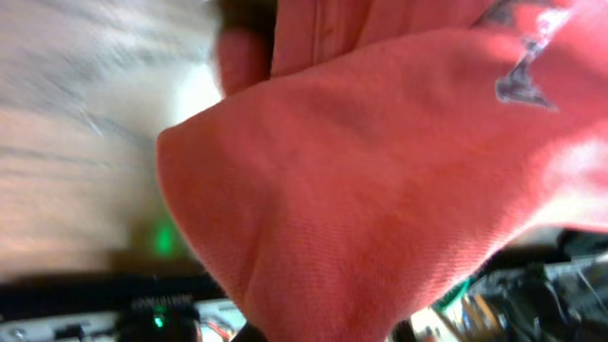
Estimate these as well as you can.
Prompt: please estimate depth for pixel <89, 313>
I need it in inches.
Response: 2.6

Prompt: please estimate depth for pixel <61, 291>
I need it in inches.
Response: 9.4

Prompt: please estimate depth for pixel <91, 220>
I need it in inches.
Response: 7.8

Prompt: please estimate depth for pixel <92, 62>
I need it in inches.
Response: 5.4

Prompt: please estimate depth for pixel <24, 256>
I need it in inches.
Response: 8.1

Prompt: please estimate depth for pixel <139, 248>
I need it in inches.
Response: 9.1

